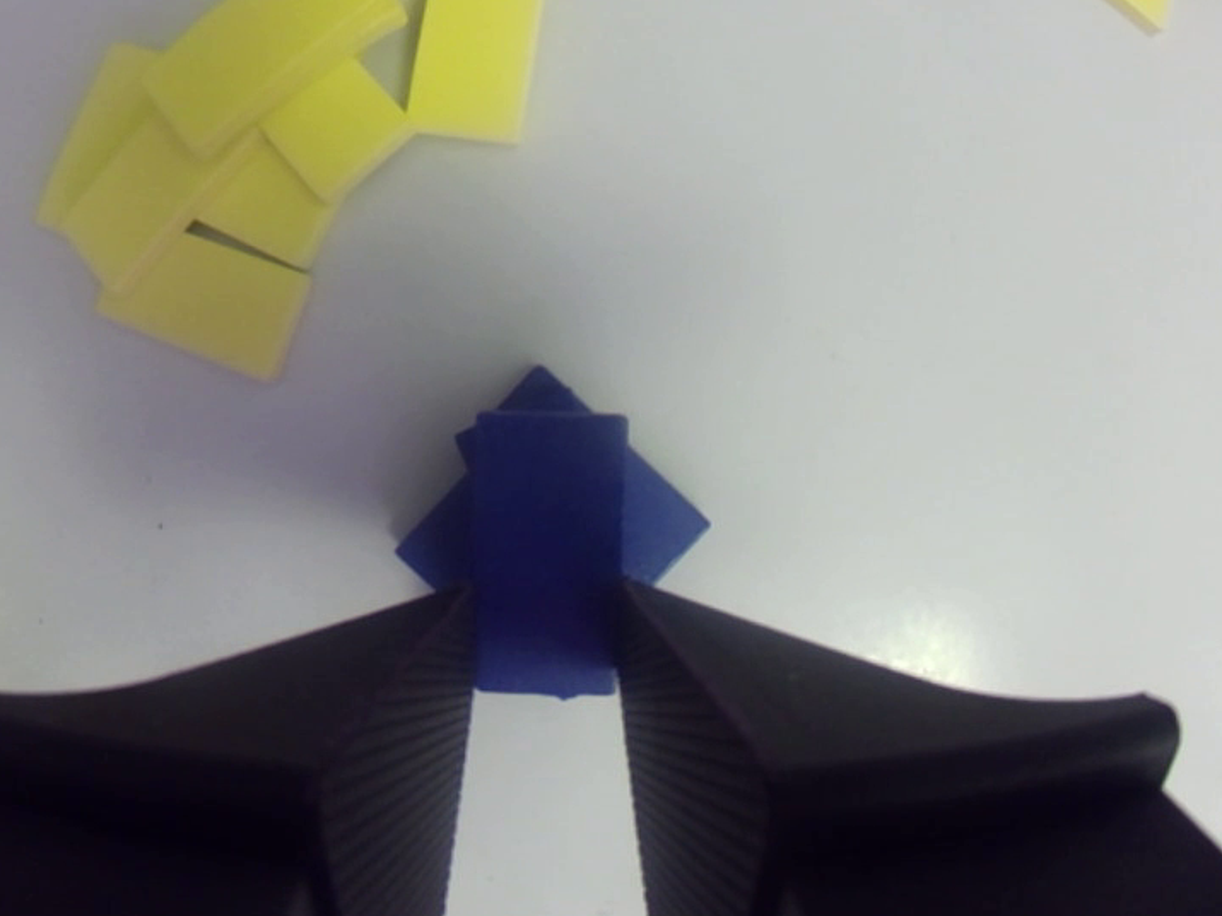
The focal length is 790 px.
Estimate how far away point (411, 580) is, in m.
0.142
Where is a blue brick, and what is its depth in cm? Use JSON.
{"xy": [546, 537], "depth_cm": 13.1}
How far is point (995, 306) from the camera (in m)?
0.142
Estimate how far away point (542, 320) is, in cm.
14.1
